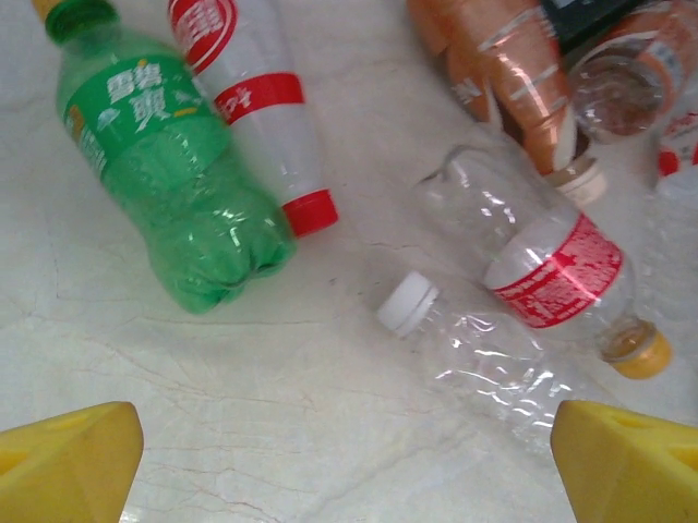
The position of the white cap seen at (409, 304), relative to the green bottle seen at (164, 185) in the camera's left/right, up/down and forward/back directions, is 10.2 centimeters right, 5.0 centimeters down and 4.0 centimeters forward.
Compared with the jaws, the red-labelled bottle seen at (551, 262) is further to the right in the image.
